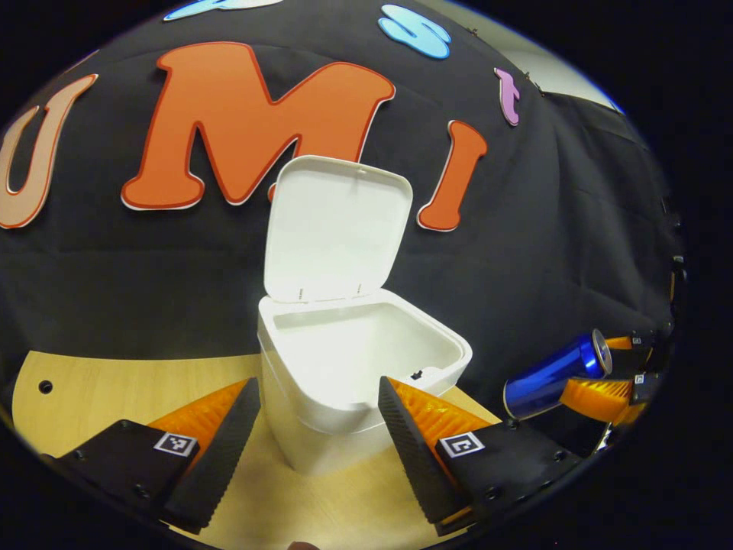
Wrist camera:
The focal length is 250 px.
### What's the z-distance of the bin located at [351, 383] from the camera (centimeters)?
39.9

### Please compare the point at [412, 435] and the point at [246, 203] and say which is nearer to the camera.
point at [412, 435]

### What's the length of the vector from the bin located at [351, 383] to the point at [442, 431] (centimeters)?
35.0

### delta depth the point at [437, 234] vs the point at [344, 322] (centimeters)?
16.8

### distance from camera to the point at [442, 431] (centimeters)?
8.4

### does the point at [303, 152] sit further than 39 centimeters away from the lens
no

